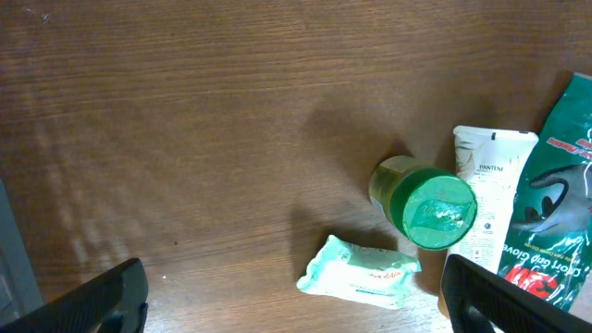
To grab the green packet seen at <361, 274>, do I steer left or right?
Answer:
right
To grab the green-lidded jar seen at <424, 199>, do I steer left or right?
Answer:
right
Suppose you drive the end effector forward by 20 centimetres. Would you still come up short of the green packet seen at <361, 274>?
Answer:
no
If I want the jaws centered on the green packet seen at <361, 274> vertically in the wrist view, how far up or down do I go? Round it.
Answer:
down 16 centimetres
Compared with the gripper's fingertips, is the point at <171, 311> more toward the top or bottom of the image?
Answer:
bottom
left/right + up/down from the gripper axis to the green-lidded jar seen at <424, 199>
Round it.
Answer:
right 10 centimetres, then down 6 centimetres
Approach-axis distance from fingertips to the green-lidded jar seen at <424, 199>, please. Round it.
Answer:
about 13 centimetres
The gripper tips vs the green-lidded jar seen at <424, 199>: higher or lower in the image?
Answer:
lower
